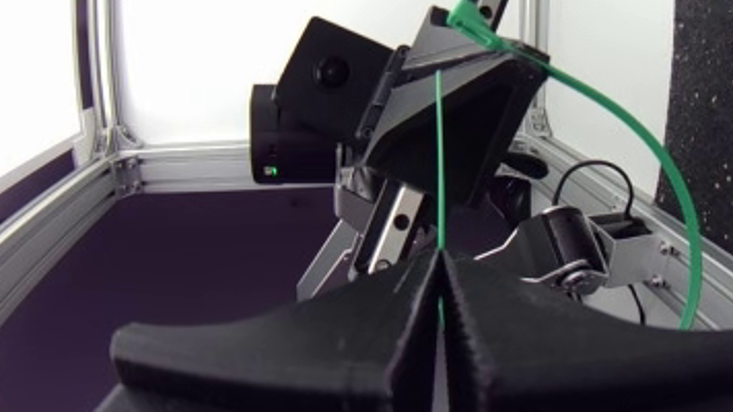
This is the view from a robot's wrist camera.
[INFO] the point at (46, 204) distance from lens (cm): 53.9
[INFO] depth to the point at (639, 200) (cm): 46.8
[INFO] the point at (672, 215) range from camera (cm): 41.9
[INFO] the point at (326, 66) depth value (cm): 20.8
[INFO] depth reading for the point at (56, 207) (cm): 56.5
